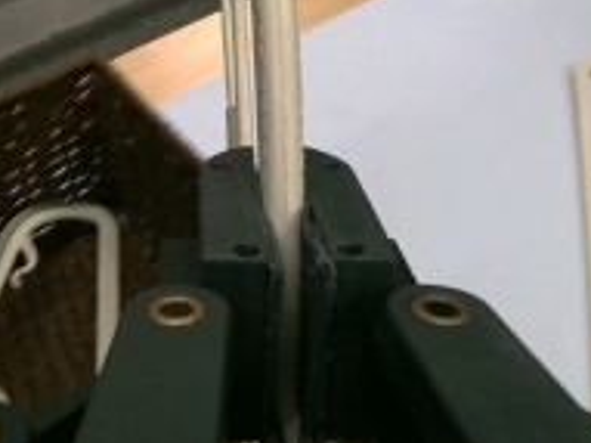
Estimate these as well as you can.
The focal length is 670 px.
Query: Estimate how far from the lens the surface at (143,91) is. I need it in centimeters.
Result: 53.7
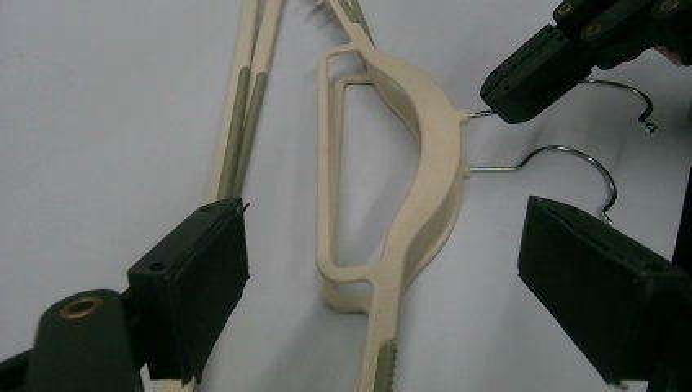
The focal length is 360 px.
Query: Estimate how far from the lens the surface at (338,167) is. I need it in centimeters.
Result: 19.5
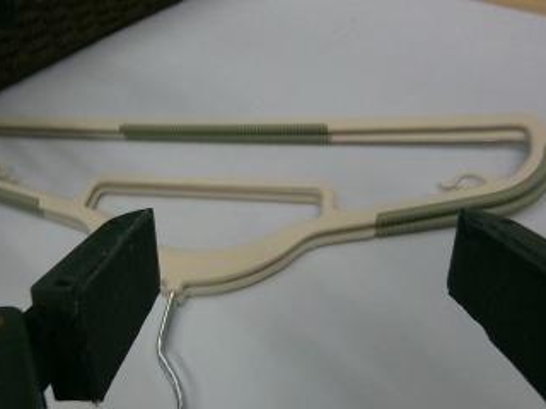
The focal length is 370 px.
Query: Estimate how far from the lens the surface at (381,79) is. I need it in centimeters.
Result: 29.3
